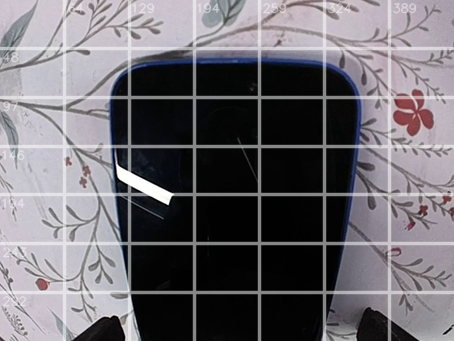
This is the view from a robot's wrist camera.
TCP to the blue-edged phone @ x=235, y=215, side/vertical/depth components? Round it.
0.00 m left, 0.04 m up and 0.01 m forward to reach the blue-edged phone @ x=235, y=215.
